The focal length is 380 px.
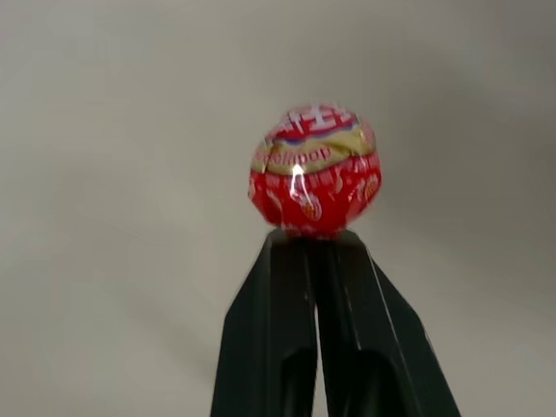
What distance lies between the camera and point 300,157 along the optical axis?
0.078 m

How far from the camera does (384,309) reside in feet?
0.217

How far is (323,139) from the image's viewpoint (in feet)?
0.258

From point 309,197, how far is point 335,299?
21mm

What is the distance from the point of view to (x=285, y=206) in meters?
0.079

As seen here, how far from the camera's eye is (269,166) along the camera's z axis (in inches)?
3.18

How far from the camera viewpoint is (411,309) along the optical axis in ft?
0.222

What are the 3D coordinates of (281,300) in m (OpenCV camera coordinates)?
(0.001, 0.016, 0.065)

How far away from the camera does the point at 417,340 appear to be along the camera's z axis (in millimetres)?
63

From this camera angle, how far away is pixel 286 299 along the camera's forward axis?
66 mm

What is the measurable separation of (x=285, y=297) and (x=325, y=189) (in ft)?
0.076

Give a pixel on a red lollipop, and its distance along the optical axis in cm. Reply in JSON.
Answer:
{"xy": [315, 169], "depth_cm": 7.7}

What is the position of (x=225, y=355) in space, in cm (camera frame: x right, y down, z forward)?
(-0.9, 2.4, 6.2)

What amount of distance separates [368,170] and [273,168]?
0.064 feet

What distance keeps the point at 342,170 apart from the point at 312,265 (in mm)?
20
